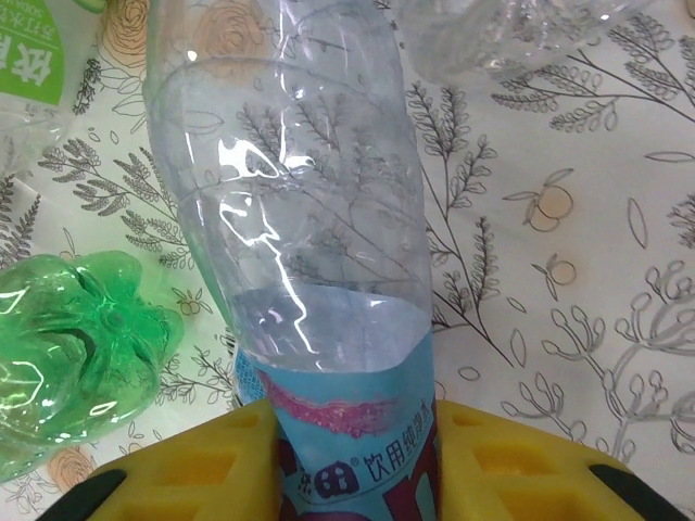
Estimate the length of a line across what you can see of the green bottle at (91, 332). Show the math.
Physical size ≈ 5.9 cm
Opposite edges: (91, 254), (91, 440)
Size in pixels = 440 − 254 = 186 px
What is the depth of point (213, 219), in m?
0.15
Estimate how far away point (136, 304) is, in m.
0.14
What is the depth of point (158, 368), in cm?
14.1
